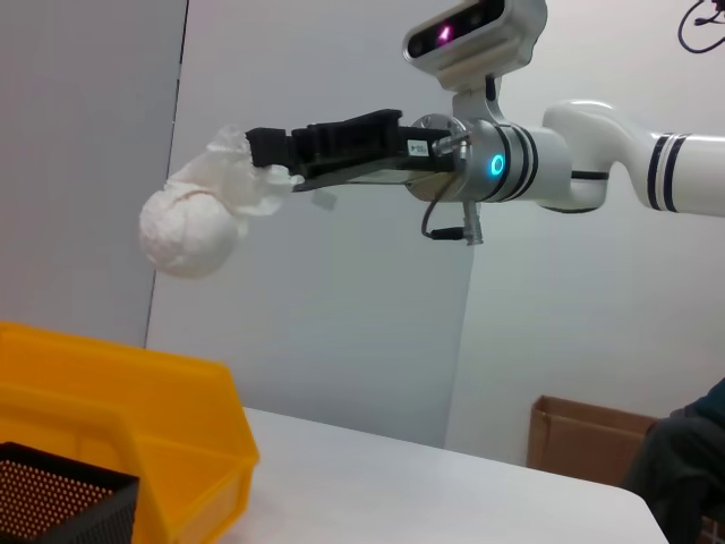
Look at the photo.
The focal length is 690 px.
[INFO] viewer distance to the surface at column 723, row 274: 2.975 m
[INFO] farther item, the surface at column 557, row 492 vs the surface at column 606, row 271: the surface at column 606, row 271
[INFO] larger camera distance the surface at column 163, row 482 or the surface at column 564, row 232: the surface at column 564, row 232
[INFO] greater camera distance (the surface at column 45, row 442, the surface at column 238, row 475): the surface at column 238, row 475
